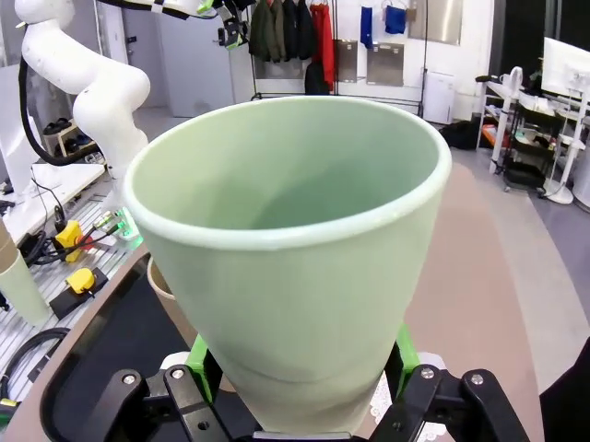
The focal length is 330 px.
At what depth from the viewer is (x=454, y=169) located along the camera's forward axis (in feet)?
2.257

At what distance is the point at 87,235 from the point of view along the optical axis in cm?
69.1

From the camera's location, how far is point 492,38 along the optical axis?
2.882 metres

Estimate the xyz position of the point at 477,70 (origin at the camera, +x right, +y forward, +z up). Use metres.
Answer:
(2.085, 3.116, 1.853)

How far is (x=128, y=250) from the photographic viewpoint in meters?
0.730

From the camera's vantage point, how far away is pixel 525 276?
4.990 feet

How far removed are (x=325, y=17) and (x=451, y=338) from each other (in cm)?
359.2

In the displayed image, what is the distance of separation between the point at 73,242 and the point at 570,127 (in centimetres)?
326.3

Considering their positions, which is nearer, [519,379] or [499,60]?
[519,379]

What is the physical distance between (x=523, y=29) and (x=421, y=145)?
4344mm

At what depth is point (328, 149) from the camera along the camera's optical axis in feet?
0.376

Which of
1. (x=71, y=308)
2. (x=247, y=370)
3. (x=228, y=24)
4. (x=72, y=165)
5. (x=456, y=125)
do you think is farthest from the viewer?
(x=456, y=125)

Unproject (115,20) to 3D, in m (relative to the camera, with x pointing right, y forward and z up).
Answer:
(-2.550, 3.546, 2.988)

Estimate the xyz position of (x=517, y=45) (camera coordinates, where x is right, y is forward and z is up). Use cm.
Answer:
(257.2, 282.1, 216.6)

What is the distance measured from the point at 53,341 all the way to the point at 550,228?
2.623 m

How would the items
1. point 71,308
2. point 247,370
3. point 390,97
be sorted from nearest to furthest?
point 247,370, point 71,308, point 390,97

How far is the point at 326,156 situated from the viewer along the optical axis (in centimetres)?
11.6

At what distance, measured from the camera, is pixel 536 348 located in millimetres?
1162

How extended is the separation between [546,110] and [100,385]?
2824mm

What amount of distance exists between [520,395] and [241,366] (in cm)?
35.5

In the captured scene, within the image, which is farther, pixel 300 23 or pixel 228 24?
pixel 300 23

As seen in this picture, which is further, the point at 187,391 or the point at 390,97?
the point at 390,97

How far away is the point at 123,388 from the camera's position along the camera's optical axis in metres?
0.087
